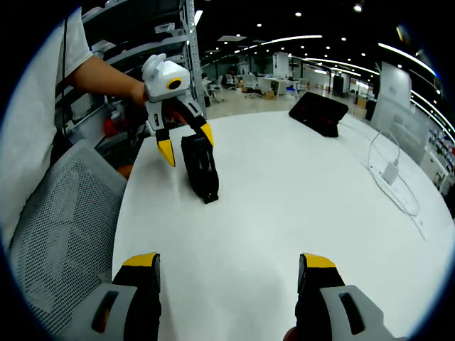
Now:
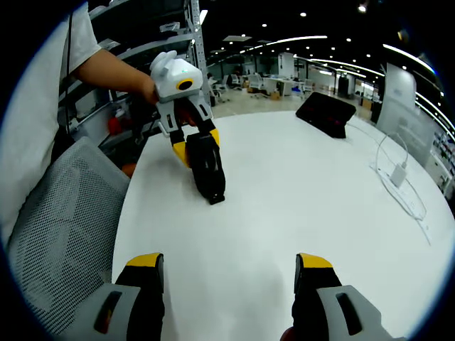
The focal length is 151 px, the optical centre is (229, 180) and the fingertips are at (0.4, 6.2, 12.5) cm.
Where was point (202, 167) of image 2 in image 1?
[196, 167]
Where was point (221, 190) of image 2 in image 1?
[215, 190]
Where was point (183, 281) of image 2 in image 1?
[179, 280]
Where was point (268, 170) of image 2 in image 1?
[261, 170]
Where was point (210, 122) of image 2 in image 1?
[199, 119]
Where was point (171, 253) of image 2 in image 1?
[168, 254]
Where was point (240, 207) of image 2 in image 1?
[234, 207]
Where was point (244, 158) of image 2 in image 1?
[237, 158]
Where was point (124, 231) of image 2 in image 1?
[122, 233]
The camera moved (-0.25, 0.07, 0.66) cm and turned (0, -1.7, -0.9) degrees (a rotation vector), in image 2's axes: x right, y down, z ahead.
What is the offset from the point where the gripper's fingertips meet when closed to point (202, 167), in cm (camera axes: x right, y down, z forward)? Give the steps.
Match in image 1: (196, 167)
Lens distortion: small
With the camera's turn undone = (196, 167) rotated by (0, 1.7, 0.9) degrees = (201, 167)
Disparity in x = 201 − 202 = -1 px, too small to triangulate
Depth by eye ≈ 21.5 cm
Right of the camera = (x − centre x) × depth / focal length = (202 − 229) × 21.5 / 151 = -3.8 cm
Down from the camera = (y − centre y) × depth / focal length = (167 − 180) × 21.5 / 151 = -1.9 cm
From the fingertips = (right, down, depth) − fingertips = (-3.8, -1.9, 21.5) − (0.4, 6.2, 12.5) = (-4.2, -8.1, 9.0) cm
Between the fingers? no
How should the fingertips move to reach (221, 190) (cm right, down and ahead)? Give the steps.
Match in image 1: (215, 190)
Lens distortion: small
With the camera's turn undone = (215, 190) rotated by (0, 1.7, 0.9) degrees = (219, 190)
Disparity in x = 219 − 221 = -2 px, too small to triangulate
Depth by eye ≈ 22.5 cm
Right of the camera = (x − centre x) × depth / focal length = (221 − 229) × 22.5 / 151 = -1.2 cm
Down from the camera = (y − centre y) × depth / focal length = (190 − 180) × 22.5 / 151 = 1.5 cm
From the fingertips = (right, down, depth) − fingertips = (-1.2, 1.5, 22.5) − (0.4, 6.2, 12.5) = (-1.6, -4.7, 10.0) cm
Between the fingers? no
